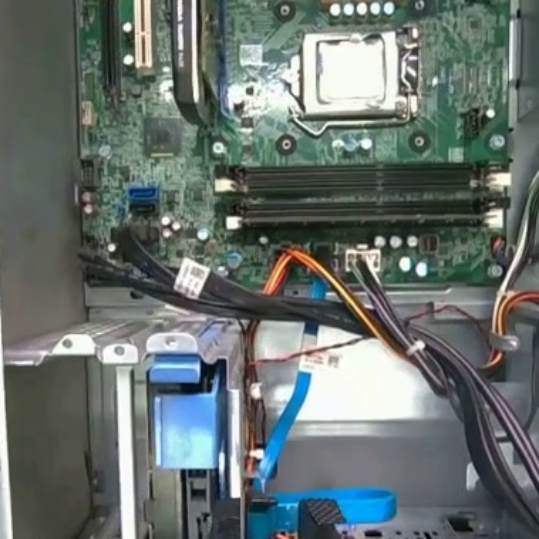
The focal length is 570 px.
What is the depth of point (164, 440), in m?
0.196
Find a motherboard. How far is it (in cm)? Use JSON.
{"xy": [315, 104], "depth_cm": 31.8}
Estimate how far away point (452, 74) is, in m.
0.316
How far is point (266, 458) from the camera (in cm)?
28.7
